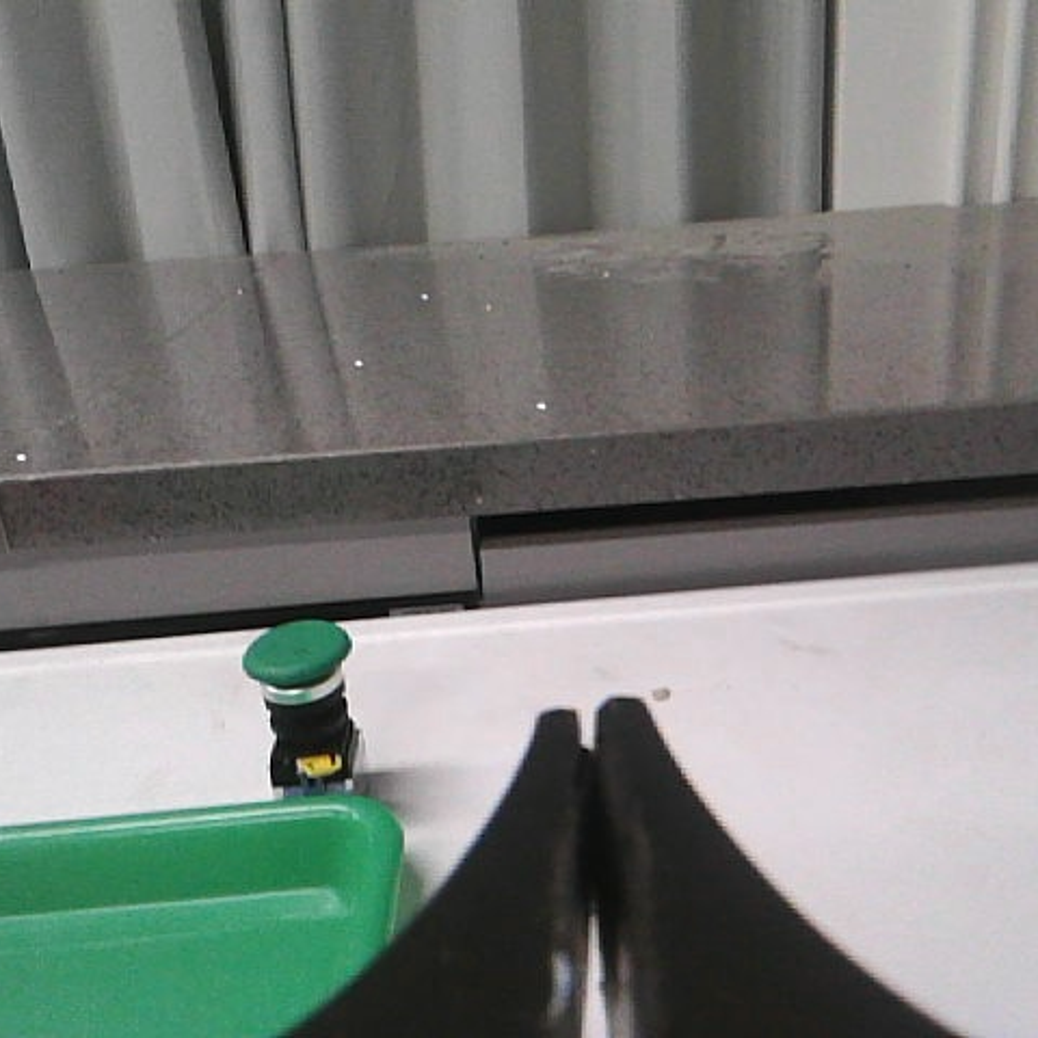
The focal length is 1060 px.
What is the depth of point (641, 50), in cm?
110.1
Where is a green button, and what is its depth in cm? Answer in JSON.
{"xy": [297, 654], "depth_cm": 38.9}
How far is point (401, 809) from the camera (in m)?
0.423
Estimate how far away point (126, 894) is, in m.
0.383
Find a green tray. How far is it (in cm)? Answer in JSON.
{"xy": [215, 920], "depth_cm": 37.5}
